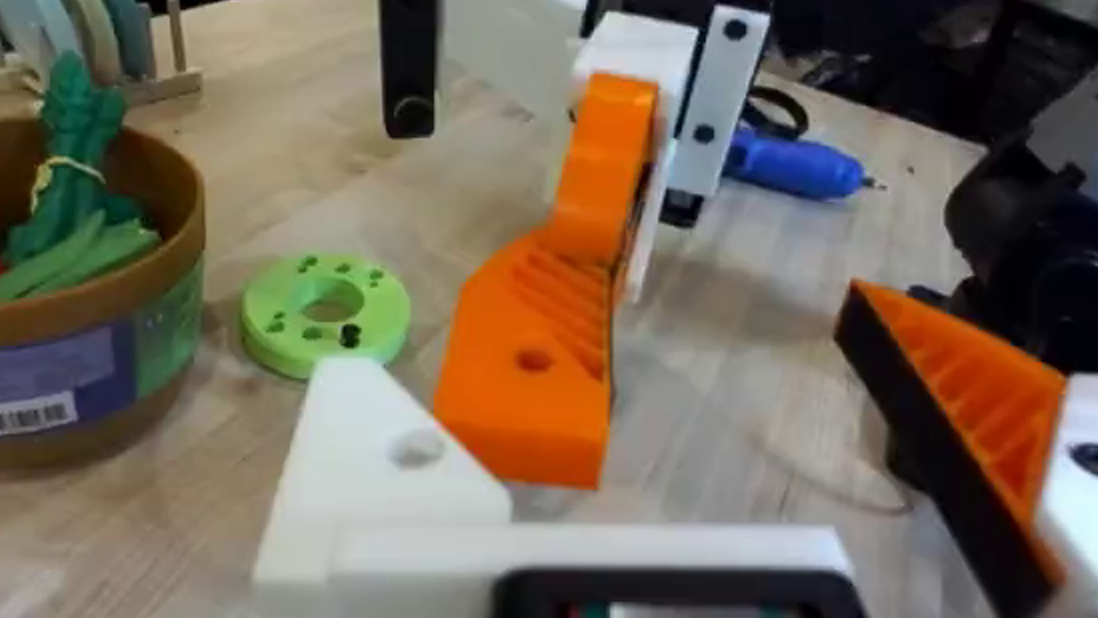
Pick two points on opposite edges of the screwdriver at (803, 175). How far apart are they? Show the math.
Actual size ≈ 4.3 cm
Edge pixels: (799, 194), (812, 143)
Size in pixels = √((812 − 799)² + (194 − 143)²) = 53 px
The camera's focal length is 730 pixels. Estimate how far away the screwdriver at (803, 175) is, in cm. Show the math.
Distance from the camera = focal length × actual size / size in pixels = 730 × 4.3 / 53 = 59.2 cm
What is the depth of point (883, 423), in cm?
42.1
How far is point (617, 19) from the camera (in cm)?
24.4
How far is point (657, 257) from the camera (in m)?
0.520
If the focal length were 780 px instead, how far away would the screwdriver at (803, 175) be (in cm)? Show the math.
Distance from the camera = focal length × actual size / size in pixels = 780 × 4.3 / 53 = 63.3 cm
